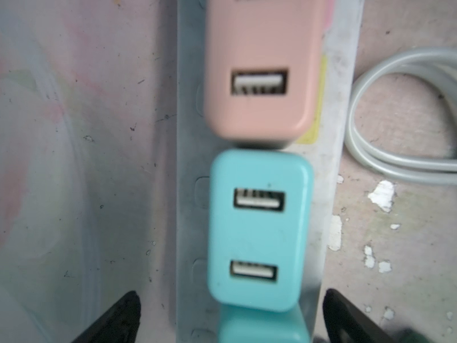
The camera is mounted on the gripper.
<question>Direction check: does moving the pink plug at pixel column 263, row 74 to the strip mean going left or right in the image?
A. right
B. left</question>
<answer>B</answer>
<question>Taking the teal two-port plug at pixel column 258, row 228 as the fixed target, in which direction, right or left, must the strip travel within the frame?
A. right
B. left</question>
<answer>A</answer>
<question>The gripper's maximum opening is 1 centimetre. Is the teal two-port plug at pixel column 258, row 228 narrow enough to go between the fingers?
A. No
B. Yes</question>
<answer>A</answer>
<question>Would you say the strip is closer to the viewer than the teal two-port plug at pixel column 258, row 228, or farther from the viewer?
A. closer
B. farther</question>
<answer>B</answer>
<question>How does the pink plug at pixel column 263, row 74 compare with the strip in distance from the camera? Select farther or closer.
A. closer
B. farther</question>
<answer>A</answer>
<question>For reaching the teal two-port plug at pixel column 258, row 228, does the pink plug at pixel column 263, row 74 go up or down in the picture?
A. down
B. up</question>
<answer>A</answer>
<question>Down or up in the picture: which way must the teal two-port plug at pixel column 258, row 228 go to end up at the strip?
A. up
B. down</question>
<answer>A</answer>
